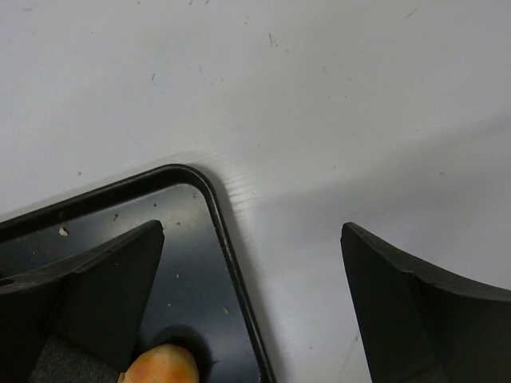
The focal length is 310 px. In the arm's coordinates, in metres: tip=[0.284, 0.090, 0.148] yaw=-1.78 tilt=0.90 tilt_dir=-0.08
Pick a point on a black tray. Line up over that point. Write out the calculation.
Black tray: at (200, 309)
Going straight down, the gripper lands at: (279, 213)
Offset right in the picture ≈ -0.073 m
Offset up in the picture ≈ -0.090 m
Picture right, in the arm's axes = (cos(yaw), sin(yaw)) = (cos(-1.78), sin(-1.78)) = (-0.208, -0.978)
Picture up, in the arm's axes = (-sin(yaw), cos(yaw)) = (0.978, -0.208)
Move = offset right × picture right + offset up × picture up = -0.073 × (-0.208, -0.978) + (-0.090) × (0.978, -0.208) = (-0.073, 0.090) m
Goal = tip + move = (0.284, 0.090) + (-0.073, 0.090) = (0.211, 0.180) m
Distance to move = √((-0.073)² + 0.090²) = 0.116 m
Already lined up (within 0.02 m)? 0.116 ≥ 0.02, so no
